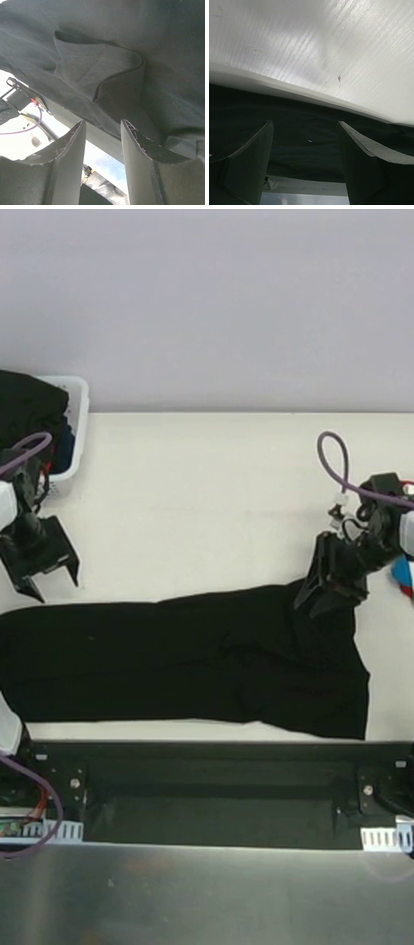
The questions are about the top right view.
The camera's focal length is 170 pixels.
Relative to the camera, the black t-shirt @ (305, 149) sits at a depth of 26.7 centimetres.
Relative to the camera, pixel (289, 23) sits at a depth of 12.2 centimetres.
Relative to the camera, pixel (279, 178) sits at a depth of 38.6 centimetres.
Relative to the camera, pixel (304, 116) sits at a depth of 19.5 centimetres.
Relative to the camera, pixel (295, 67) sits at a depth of 15.3 centimetres.
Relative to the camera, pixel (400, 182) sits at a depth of 5.2 centimetres.
